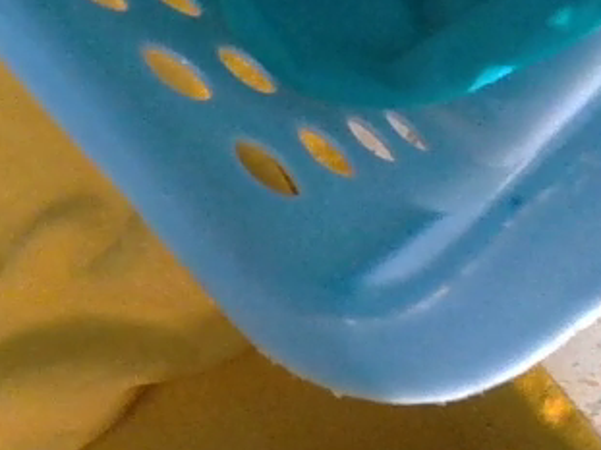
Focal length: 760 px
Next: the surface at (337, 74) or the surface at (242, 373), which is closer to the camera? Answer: the surface at (337, 74)
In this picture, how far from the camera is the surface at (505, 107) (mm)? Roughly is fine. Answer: Depth: 125 millimeters.
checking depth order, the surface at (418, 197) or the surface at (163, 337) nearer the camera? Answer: The surface at (418, 197) is closer.
